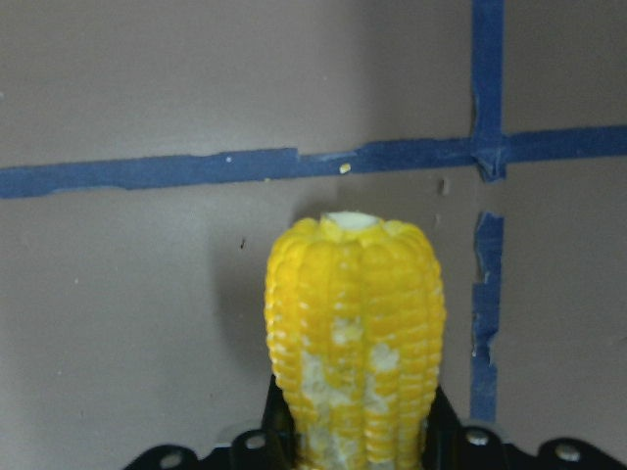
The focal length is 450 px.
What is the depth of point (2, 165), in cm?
15.2
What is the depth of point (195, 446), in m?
0.181
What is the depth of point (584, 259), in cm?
16.8
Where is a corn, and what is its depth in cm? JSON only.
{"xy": [356, 312], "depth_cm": 11.5}
